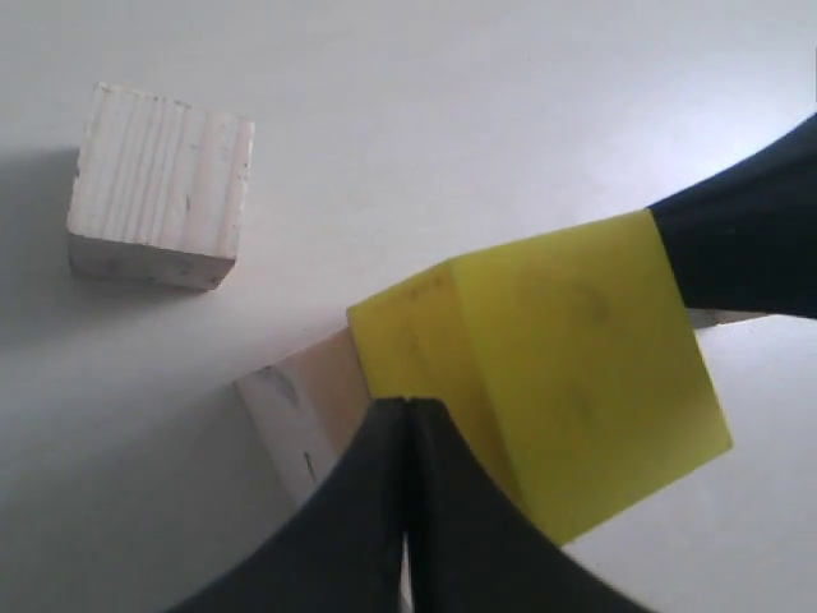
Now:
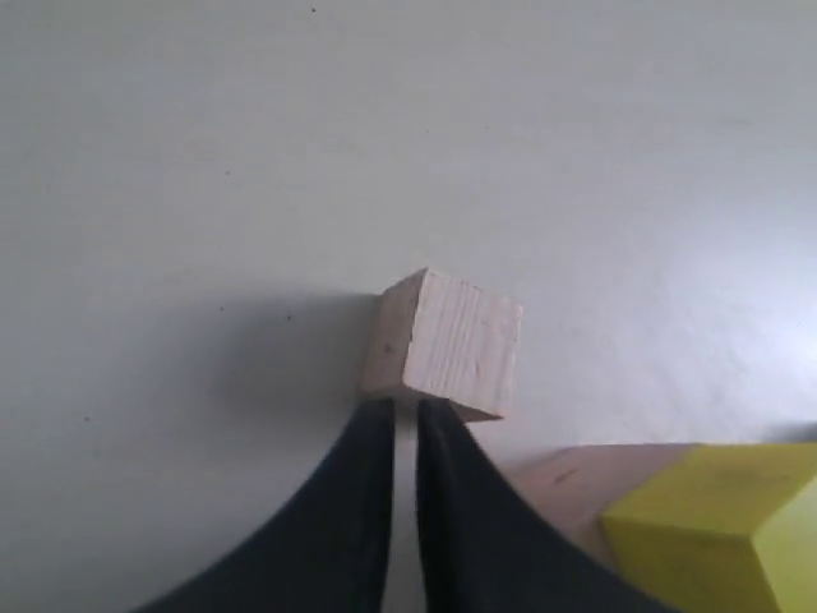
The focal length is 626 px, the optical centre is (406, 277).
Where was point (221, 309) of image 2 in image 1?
out of view
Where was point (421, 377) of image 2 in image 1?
[98, 221]
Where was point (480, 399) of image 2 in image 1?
[195, 239]
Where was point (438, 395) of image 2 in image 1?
[128, 241]
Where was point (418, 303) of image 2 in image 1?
[84, 127]
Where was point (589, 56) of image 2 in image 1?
out of view
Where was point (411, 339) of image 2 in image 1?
[78, 173]
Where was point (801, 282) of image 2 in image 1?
[664, 86]
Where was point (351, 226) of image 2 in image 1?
[43, 65]
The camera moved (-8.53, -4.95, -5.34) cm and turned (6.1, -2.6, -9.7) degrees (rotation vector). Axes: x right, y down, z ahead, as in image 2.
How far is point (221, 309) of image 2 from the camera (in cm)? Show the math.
Match in image 1: out of view, so can't triangulate
Depth ≈ 26.8 cm
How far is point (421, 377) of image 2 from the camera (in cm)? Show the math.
Match in image 1: (98, 221)
Lens distortion: small
Corrected for the turn = (98, 221) rotated by (-6.1, 2.6, 9.7) degrees = (142, 241)
Disparity in x = 142 - 421 = -279 px
Pixels from centre = 142 - 406 = -264 px
Depth = (focal length · move right - pixels from centre · move ahead) / disparity = (626 · (-8.53) - (-264) · (-5.34)) / (-279) = (-5339.78 - 1409.76) / (-279) = -6749.54 / (-279) = 24.2 cm
